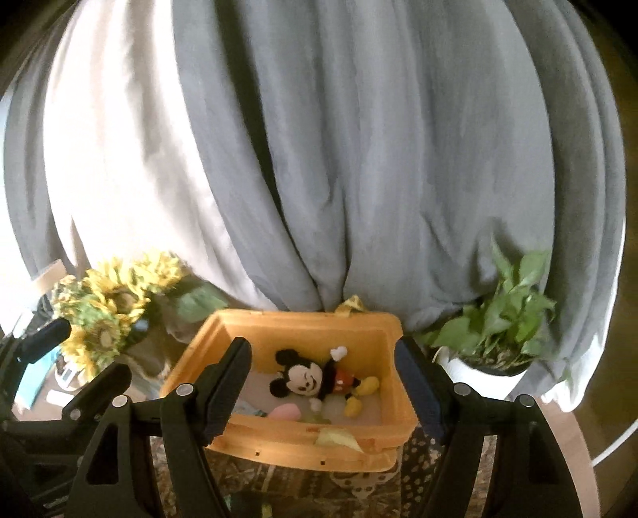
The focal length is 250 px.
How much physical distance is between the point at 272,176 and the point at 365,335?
0.263 metres

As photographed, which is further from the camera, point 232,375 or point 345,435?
point 345,435

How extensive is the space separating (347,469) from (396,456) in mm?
69

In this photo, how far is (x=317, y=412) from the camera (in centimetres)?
33.9

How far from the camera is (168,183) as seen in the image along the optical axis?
12.80 inches

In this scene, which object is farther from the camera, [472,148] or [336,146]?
[336,146]

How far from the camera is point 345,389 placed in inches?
13.82

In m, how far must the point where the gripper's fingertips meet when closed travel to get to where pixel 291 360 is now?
0.254

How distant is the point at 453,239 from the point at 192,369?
42.2 cm

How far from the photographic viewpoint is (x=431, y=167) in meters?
0.313

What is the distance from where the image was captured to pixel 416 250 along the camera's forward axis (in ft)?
1.061

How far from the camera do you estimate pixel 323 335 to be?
0.359 m

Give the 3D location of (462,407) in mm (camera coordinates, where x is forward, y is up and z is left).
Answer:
(61, -43, -45)

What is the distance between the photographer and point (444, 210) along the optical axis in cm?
33.2

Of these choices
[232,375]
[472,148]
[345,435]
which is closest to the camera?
[232,375]

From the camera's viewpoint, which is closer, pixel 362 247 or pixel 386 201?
pixel 386 201

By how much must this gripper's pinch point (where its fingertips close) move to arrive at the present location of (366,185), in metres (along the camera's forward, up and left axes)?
(0.133, 0.136, -0.048)

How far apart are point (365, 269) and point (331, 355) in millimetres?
142

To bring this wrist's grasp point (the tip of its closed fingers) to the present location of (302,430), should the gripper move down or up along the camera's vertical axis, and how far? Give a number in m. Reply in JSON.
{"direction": "down", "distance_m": 0.111}

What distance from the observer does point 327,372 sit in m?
0.363

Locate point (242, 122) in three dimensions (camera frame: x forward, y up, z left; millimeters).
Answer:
(249, 187, 99)

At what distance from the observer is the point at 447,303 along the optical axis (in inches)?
17.32

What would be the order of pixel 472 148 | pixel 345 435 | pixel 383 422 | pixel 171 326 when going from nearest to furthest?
1. pixel 345 435
2. pixel 472 148
3. pixel 383 422
4. pixel 171 326

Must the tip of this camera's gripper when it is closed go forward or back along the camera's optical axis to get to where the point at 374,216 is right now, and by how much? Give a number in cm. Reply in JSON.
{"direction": "forward", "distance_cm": 14.8}

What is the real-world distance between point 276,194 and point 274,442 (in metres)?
0.329

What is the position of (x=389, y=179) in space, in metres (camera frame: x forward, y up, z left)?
(0.254, 0.106, -0.075)

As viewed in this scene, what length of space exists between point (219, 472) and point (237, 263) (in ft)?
1.244
